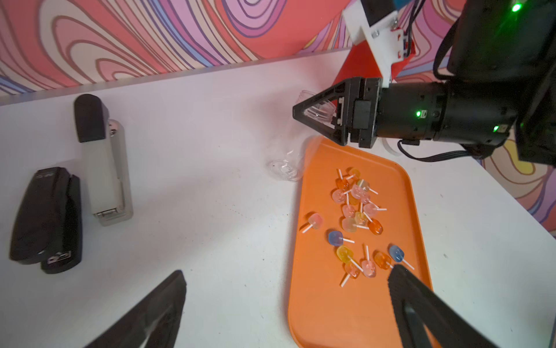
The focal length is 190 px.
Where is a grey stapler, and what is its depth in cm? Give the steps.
Position in the image: (103, 180)
Edges: (94, 95), (115, 222)
Size in the image = sqrt((115 - 94)^2 + (222 - 95)^2) = 129 px
Physical size: about 15.1 cm
Distance = focal length * physical size / size in the image = 190 * 15.1 / 129 = 22.2 cm
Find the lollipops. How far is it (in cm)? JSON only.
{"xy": [358, 217], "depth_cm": 32.2}
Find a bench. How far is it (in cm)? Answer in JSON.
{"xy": [210, 195], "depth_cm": 28.3}
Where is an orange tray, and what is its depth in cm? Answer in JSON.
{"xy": [345, 310], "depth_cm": 25.6}
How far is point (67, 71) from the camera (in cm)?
30.8
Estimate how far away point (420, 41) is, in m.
0.574
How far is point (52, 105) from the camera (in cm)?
28.6
